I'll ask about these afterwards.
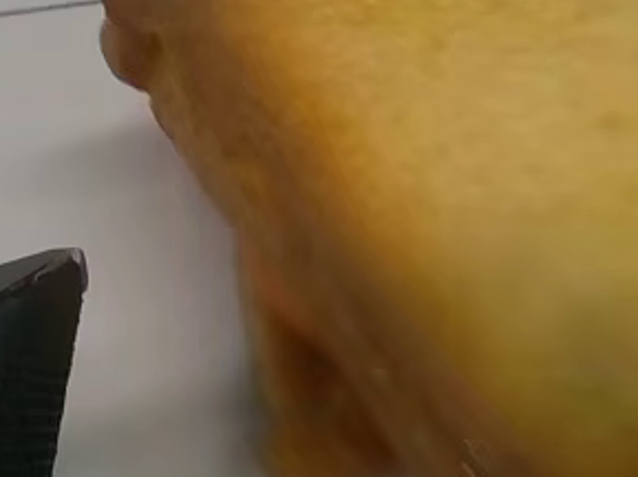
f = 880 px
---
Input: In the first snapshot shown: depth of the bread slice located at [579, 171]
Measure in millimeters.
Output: 133 mm
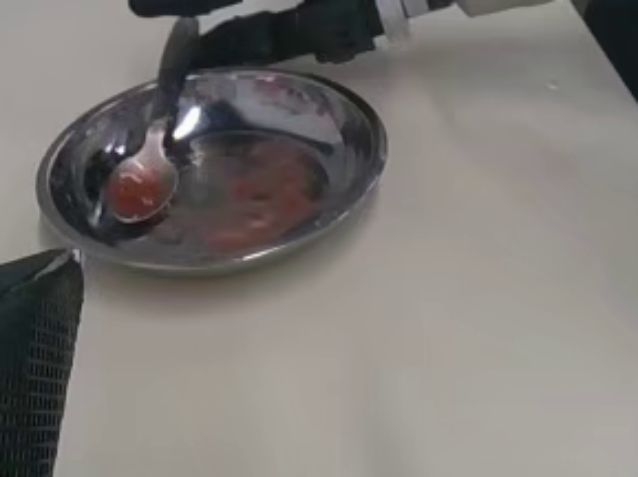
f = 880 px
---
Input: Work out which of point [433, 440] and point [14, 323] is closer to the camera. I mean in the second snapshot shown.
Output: point [14, 323]
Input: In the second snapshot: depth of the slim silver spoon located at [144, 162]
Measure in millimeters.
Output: 368 mm
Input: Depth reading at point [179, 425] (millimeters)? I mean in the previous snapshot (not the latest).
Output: 154 mm
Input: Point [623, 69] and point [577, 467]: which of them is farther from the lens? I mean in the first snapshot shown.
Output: point [623, 69]
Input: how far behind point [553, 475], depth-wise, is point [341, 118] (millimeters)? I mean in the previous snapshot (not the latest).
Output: 20 mm
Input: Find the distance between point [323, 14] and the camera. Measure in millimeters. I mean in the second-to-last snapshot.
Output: 137 mm
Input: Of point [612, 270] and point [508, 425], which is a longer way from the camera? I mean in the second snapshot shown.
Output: point [612, 270]
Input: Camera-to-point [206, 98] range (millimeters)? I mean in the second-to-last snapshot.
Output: 128 mm
